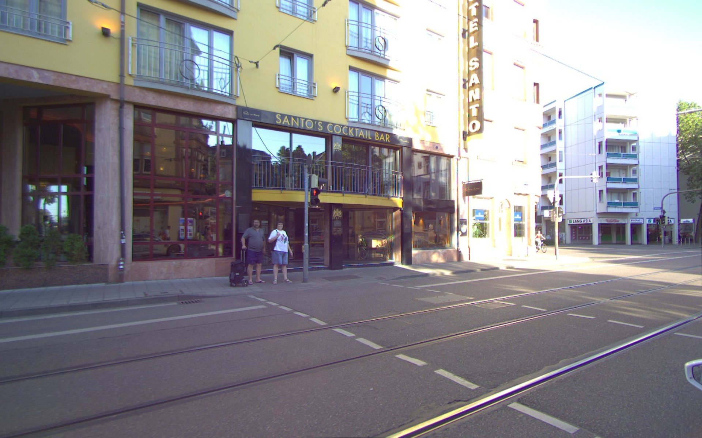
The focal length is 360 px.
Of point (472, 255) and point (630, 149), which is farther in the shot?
point (630, 149)

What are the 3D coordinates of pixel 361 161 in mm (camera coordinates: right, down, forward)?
(309, -2412, 14880)

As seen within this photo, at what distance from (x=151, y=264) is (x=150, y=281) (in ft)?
1.92

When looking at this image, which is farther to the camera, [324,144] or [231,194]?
[324,144]

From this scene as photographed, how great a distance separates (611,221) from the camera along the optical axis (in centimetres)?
4864

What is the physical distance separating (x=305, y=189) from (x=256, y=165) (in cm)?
226

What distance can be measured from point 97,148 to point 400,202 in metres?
10.7

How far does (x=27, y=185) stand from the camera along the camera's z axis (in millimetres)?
11726

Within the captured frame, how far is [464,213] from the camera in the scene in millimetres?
17753

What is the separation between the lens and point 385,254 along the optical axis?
15.8 metres

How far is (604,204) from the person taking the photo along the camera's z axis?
4190 cm

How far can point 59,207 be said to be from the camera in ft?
39.9

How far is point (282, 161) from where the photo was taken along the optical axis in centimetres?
1246

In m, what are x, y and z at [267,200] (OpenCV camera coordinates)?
(-3.09, -0.74, 12.92)

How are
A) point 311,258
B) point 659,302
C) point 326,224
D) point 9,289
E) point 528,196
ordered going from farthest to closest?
point 528,196, point 311,258, point 326,224, point 9,289, point 659,302

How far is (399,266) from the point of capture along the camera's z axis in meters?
14.2

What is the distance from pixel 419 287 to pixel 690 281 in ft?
25.5

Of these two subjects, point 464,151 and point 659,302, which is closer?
point 659,302

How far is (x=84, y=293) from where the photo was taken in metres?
8.29

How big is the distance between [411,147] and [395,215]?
9.85 feet

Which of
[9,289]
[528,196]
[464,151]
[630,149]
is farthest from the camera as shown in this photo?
[630,149]

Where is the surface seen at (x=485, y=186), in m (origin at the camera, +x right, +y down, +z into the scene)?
(6.86, -1.77, 18.81)

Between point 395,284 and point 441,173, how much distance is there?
346 inches
